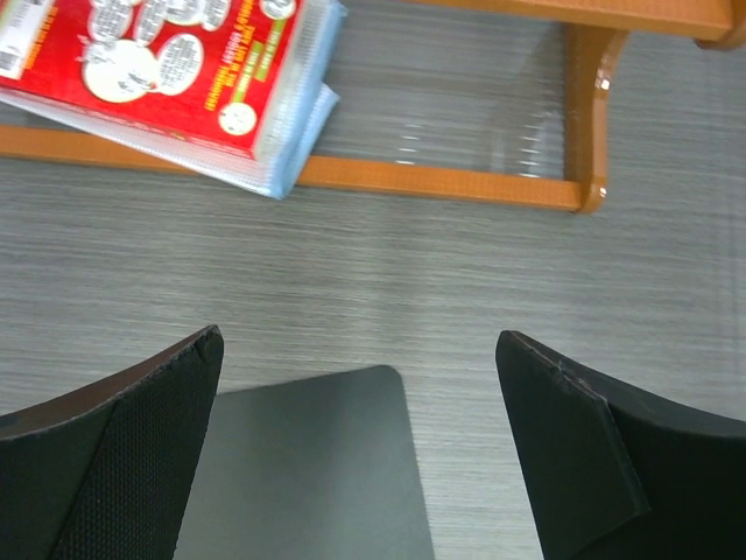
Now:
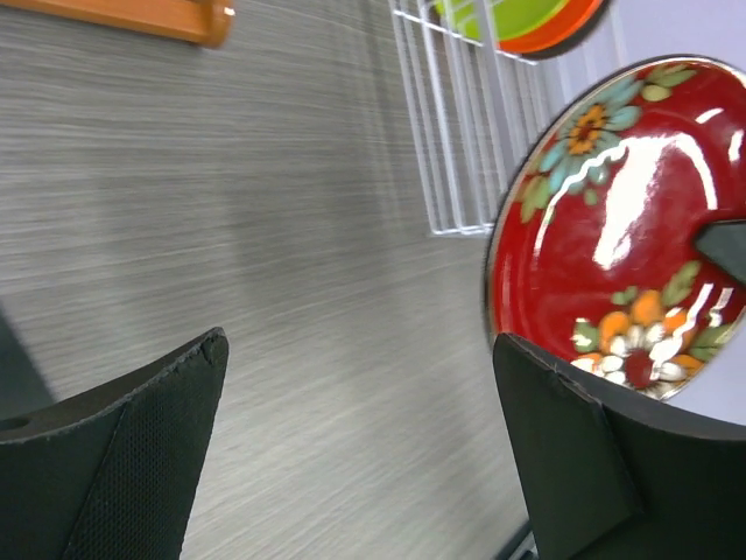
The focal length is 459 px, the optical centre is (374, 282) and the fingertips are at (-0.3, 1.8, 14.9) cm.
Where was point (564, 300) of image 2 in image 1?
out of view
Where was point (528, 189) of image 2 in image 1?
out of view
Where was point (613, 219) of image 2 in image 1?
out of view
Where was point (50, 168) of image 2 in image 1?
[450, 298]
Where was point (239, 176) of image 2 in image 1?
[585, 317]
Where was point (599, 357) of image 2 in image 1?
out of view
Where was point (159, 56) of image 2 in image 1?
[540, 220]
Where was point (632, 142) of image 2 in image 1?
out of view
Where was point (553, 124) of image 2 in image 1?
out of view
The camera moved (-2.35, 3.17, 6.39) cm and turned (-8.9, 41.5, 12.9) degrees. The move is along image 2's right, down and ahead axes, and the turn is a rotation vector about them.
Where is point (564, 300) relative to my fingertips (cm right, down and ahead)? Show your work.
Same point in image 1: out of view, so can't triangulate
Depth ≈ 19.8 cm
Right of the camera = (x − centre x) × depth ÷ focal length = (564 − 374) × 19.8 ÷ 459 = 8.2 cm
Down from the camera = (y − centre y) × depth ÷ focal length = (300 − 282) × 19.8 ÷ 459 = 0.8 cm
Offset = (right, down, depth) − fingertips = (8.2, 0.8, 19.8) − (-0.3, 1.8, 14.9) = (8.5, -1.0, 4.9) cm
Between the fingers? no
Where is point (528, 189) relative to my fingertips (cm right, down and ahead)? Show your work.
Same point in image 1: out of view, so can't triangulate
Depth ≈ 16.8 cm
Right of the camera = (x − centre x) × depth ÷ focal length = (528 − 374) × 16.8 ÷ 459 = 5.6 cm
Down from the camera = (y − centre y) × depth ÷ focal length = (189 − 282) × 16.8 ÷ 459 = -3.4 cm
Offset = (right, down, depth) − fingertips = (5.6, -3.4, 16.8) − (-0.3, 1.8, 14.9) = (5.9, -5.2, 1.9) cm
Between the fingers? no
